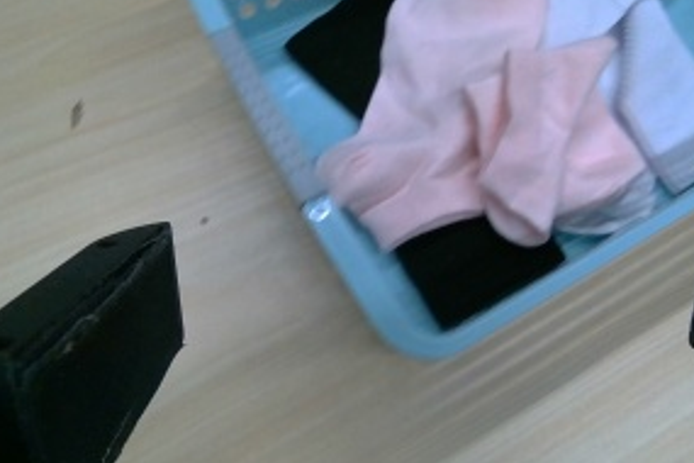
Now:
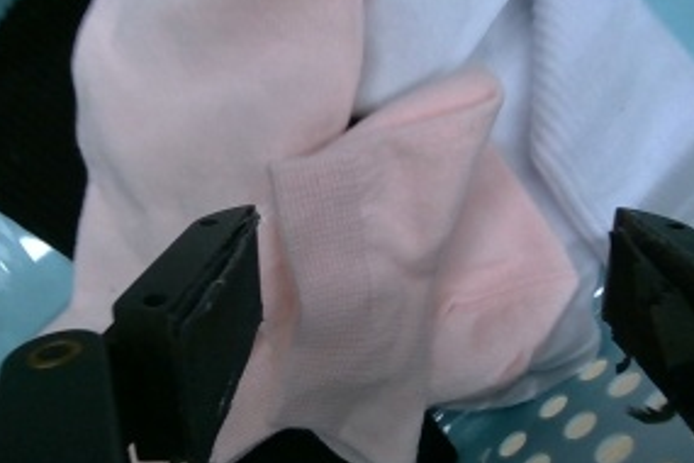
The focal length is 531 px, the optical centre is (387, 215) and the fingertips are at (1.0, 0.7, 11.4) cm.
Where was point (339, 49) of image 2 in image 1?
[532, 23]
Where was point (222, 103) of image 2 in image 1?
[468, 41]
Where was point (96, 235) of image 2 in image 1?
[381, 98]
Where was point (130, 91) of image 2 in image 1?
[417, 32]
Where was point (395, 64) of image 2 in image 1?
[555, 38]
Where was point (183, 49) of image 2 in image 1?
[449, 16]
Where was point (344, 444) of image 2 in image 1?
[512, 211]
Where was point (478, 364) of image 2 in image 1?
[588, 186]
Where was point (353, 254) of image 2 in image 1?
[535, 105]
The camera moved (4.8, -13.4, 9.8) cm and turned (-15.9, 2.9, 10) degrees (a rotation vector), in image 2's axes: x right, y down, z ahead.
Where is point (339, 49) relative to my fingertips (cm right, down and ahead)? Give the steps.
In image 1: (532, 23)
Lens distortion: small
With the camera's turn undone = (532, 23) rotated by (15.9, -2.9, -10) degrees = (470, -188)
Shift in y = -188 - 49 = -237 px
Pixels from centre = -188 - 215 = -403 px
Depth = (focal length * move down - pixels from centre * move ahead) / shift = (531 * (-13.4) - (-403) * 9.8) / (-237) = (-7115.4 - (-3949.4)) / (-237) = -3166 / (-237) = 13.4 cm
Right of the camera = (x - centre x) * depth / focal length = (339 - 387) * 13.4 / 531 = -1.2 cm
Down from the camera = (y - centre y) * depth / focal length = (49 - 215) * 13.4 / 531 = -4.2 cm
Offset = (right, down, depth) - fingertips = (-1.2, -4.2, 13.4) - (1.0, 0.7, 11.4) = (-2.2, -4.9, 2.0) cm
Between the fingers? no
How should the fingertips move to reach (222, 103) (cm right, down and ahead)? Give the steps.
In image 1: (468, 41)
Lens distortion: small
With the camera's turn undone = (468, 41) rotated by (15.9, -2.9, -10) degrees = (401, -153)
Shift in y = -153 - 103 = -256 px
Pixels from centre = -153 - 215 = -368 px
Depth = (focal length * move down - pixels from centre * move ahead) / shift = (531 * (-13.4) - (-368) * 9.8) / (-256) = (-7115.4 - (-3606.4)) / (-256) = -3509 / (-256) = 13.7 cm
Right of the camera = (x - centre x) * depth / focal length = (222 - 387) * 13.7 / 531 = -4.3 cm
Down from the camera = (y - centre y) * depth / focal length = (103 - 215) * 13.7 / 531 = -2.9 cm
Offset = (right, down, depth) - fingertips = (-4.3, -2.9, 13.7) - (1.0, 0.7, 11.4) = (-5.3, -3.6, 2.3) cm
Between the fingers? no
